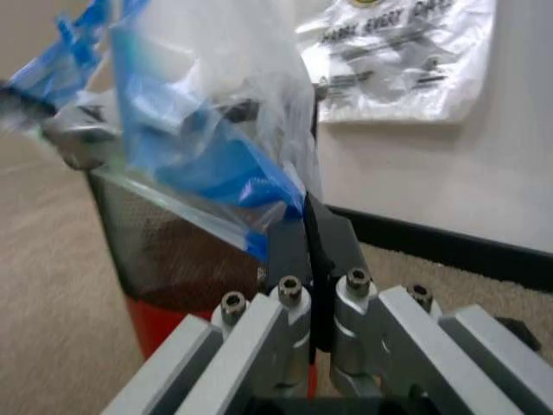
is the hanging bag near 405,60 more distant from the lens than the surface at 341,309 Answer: Yes.
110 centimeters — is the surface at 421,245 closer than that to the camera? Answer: Yes.
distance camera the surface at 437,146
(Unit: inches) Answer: About 18.3 inches.
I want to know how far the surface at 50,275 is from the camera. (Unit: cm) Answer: About 63.4 centimeters.
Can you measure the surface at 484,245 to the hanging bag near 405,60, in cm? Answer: About 25.9 centimeters.
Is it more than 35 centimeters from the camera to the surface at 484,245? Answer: Yes.
